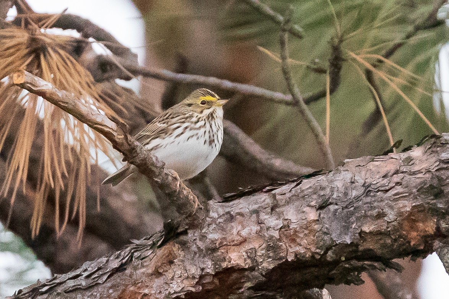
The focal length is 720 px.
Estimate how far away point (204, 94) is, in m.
0.667
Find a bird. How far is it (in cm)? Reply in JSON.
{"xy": [183, 136], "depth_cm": 63.4}
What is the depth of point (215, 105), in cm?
65.5
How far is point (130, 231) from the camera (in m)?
0.806
